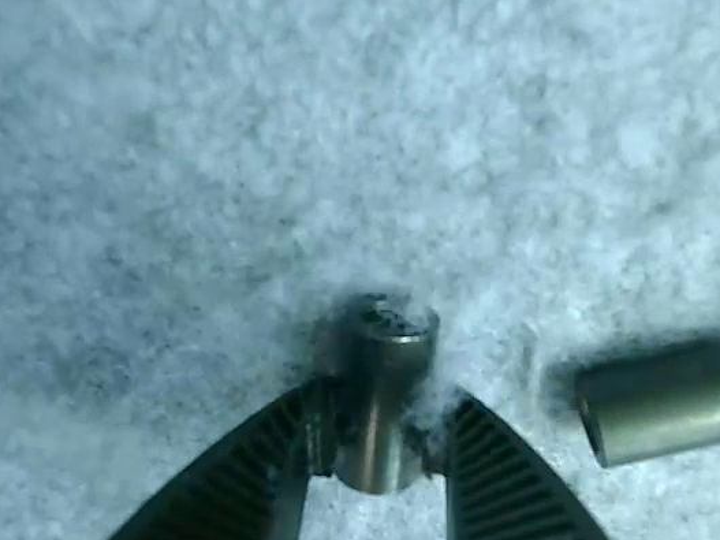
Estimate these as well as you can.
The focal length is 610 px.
Please report the distance between the lens and the short metal sleeve at 379,357. (in metres) -> 0.11 m.
What's the range from the camera to the spot at 90,361, in metres? -> 0.12 m.
Report the point-to-point distance between the spot at 328,77 and the short metal sleeve at 379,357. (in metres) -> 0.05 m.
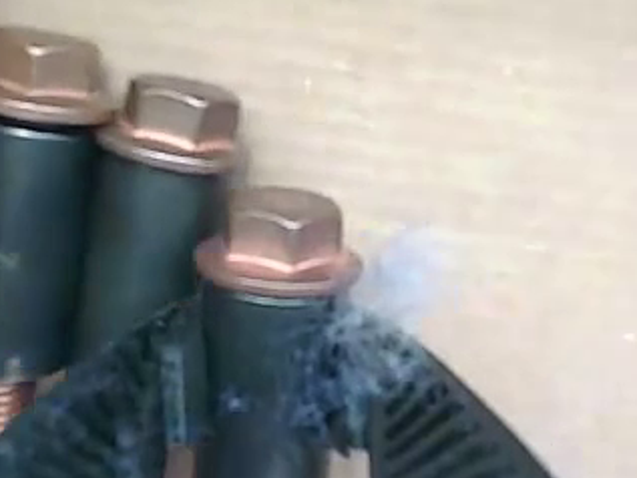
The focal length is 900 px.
Please report the distance between the lens and the spot at 274,258. (in metres) -> 0.11 m.
What's the range from the camera to the cardboard box at 495,37, in metres? -> 0.13 m.
Report the point-to-point distance between the cardboard box at 495,37 and the spot at 583,350. (in metres) -> 0.05 m.
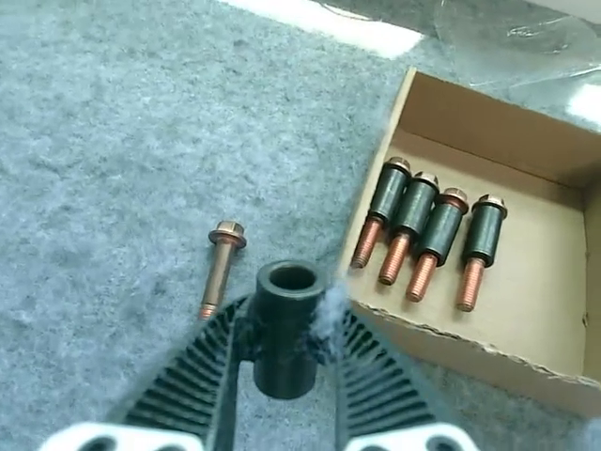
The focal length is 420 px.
Please report the distance between the lens and the spot at 369,347. (in metres) -> 0.10 m.
What's the range from the camera to the black sleeve at 286,325, in metres? -> 0.10 m.
Report the point-to-point distance between the black sleeve at 286,325 and the spot at 369,347. (in metres) -> 0.02 m.
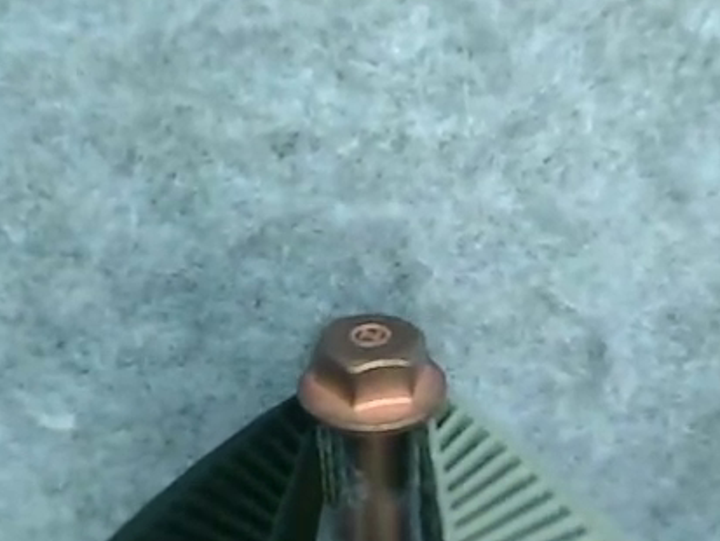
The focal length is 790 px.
Please report the distance between the lens and the carpet at 607,133. (in metres) -> 0.11 m.
What's the range from the camera to the bolt at 373,377, in metres? -> 0.10 m.
Report the point-to-point distance between the bolt at 373,377 and the carpet at 607,133. (in metres) -> 0.05 m.
